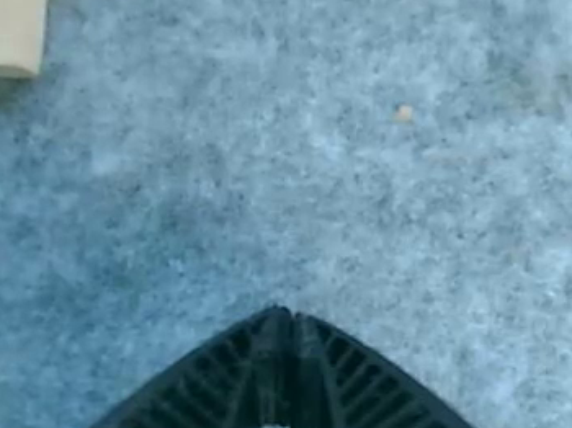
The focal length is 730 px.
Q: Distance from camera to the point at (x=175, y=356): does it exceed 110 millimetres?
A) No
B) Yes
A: B)
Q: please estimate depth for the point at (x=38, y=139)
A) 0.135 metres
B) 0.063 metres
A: A)
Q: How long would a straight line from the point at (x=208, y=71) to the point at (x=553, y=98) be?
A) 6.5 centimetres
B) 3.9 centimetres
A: A)
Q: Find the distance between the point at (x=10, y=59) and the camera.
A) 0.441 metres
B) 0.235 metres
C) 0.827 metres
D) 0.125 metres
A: D)
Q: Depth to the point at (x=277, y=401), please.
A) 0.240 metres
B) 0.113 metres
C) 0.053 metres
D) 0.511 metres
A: B)
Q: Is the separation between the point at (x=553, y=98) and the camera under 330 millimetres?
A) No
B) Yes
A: B)
